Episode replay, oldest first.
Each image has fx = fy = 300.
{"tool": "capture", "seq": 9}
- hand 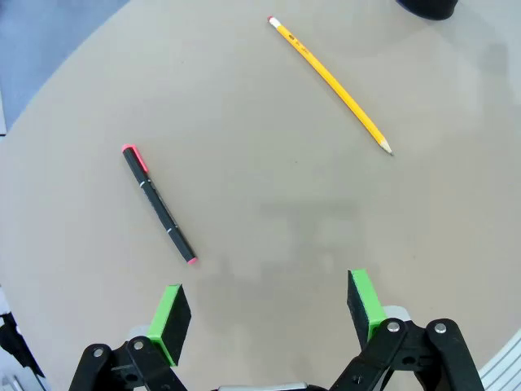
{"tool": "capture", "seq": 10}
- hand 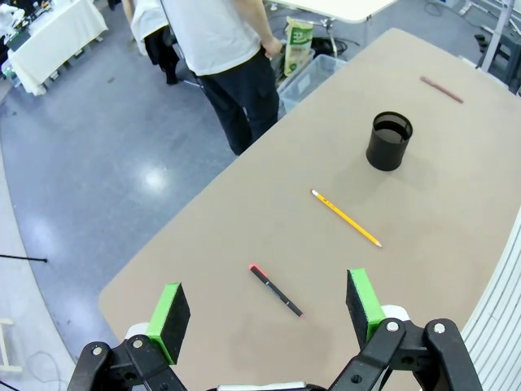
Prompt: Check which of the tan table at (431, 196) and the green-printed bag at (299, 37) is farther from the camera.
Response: The green-printed bag.

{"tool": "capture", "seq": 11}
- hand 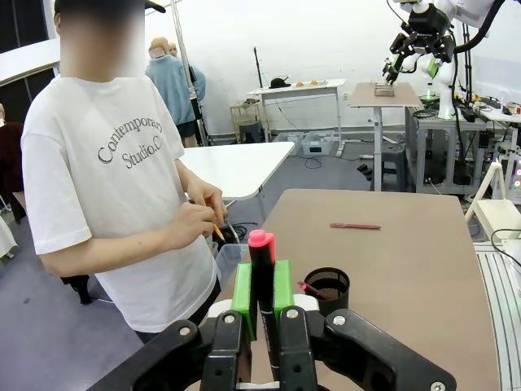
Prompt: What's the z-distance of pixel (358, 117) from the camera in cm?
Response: 407.3 cm.

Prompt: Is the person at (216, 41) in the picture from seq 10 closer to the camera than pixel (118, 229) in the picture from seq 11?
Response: No.

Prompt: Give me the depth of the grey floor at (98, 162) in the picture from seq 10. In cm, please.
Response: 205.9 cm.

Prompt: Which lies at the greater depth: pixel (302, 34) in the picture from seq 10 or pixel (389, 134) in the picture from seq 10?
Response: Pixel (302, 34) in the picture from seq 10.

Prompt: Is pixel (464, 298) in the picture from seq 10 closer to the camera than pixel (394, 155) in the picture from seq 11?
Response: Yes.

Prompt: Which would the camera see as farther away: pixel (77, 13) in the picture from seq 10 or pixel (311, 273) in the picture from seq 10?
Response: Pixel (77, 13) in the picture from seq 10.

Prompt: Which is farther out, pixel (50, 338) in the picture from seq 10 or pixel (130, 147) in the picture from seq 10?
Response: Pixel (130, 147) in the picture from seq 10.

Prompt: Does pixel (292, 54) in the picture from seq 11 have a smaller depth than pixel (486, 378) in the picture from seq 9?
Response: No.

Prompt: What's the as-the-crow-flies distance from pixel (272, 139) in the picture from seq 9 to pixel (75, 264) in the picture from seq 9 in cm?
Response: 25.6 cm.

